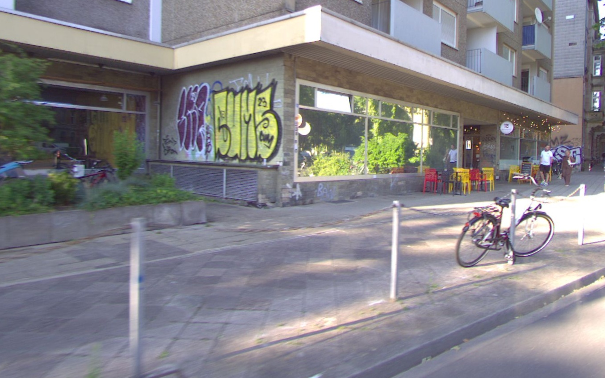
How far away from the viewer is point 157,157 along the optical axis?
13246 millimetres

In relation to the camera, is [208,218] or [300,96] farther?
[300,96]

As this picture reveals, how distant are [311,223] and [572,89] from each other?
132 ft

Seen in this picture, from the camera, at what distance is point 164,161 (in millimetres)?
12997

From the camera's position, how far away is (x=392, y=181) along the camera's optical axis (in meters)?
14.0

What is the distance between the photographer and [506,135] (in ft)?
70.3

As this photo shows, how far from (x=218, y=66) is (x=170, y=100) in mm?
2507

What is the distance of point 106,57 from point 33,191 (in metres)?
6.23

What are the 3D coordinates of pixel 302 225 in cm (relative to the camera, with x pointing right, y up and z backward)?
(1, -62, -792)

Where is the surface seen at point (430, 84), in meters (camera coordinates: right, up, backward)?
(4.29, 3.37, -14.59)

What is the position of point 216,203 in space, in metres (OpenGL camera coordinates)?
(-2.01, -0.33, -10.53)

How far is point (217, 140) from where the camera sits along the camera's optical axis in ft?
39.3

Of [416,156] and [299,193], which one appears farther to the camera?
[416,156]

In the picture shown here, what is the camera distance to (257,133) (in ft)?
35.4

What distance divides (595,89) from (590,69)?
388cm

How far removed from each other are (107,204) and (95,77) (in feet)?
23.1

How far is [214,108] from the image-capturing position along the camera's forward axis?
39.3ft

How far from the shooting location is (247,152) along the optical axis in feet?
36.3

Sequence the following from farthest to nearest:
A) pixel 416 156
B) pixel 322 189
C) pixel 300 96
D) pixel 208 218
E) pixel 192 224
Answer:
pixel 416 156
pixel 322 189
pixel 300 96
pixel 208 218
pixel 192 224

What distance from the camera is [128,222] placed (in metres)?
7.04

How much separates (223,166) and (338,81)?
3710 millimetres

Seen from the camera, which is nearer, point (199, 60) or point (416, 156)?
point (199, 60)

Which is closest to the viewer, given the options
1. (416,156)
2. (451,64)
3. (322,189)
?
(322,189)
